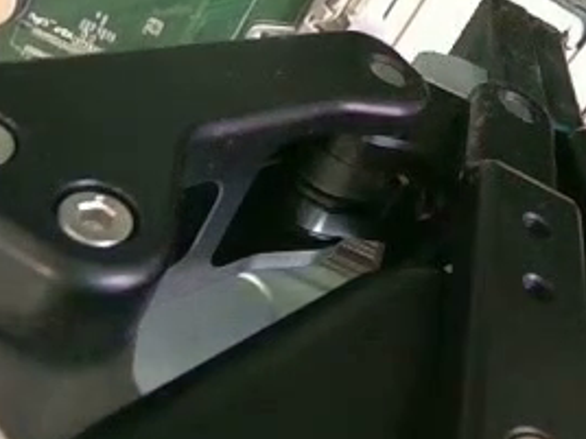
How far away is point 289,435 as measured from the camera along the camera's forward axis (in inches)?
2.70

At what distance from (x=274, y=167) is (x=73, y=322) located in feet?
0.131

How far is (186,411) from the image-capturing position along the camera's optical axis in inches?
2.67

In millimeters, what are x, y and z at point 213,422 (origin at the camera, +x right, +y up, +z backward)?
(-5, -15, -68)

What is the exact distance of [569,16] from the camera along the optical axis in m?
0.203

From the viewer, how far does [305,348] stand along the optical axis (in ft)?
0.251

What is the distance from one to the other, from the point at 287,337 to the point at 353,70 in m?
0.042

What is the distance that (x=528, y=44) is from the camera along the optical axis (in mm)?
145

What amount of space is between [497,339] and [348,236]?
0.136 ft

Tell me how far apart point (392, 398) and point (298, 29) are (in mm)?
157

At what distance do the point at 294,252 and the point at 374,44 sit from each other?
0.096 feet

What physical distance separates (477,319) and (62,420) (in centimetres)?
3.4

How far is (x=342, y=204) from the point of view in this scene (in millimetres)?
110

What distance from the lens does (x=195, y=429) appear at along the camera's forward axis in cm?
6.7

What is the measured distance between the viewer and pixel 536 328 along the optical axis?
7.7cm

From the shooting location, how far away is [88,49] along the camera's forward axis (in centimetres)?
23.5

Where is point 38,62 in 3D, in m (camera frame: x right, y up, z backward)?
(-0.024, 0.015, -0.085)

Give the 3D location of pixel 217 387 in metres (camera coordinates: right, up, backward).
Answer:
(-0.005, -0.013, -0.071)
